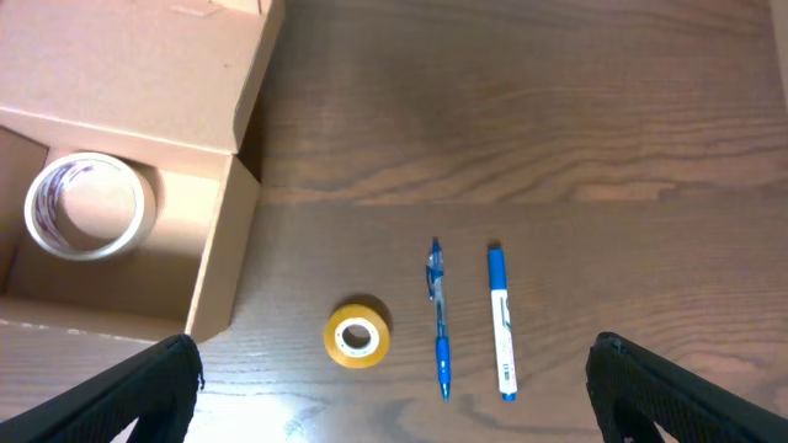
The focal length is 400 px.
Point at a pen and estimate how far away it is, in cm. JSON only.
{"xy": [496, 263], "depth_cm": 37.7}
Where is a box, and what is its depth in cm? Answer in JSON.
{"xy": [132, 74], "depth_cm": 28.3}
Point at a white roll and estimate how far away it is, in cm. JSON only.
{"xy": [75, 165], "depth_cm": 33.5}
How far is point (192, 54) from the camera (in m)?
0.30
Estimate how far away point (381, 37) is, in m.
0.41
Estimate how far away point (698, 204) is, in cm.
42.6
